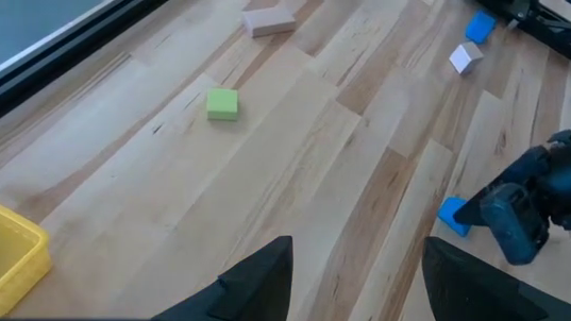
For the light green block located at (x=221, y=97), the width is 3cm.
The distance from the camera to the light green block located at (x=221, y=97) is 36cm.
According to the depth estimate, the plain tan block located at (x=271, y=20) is 44cm from the camera.
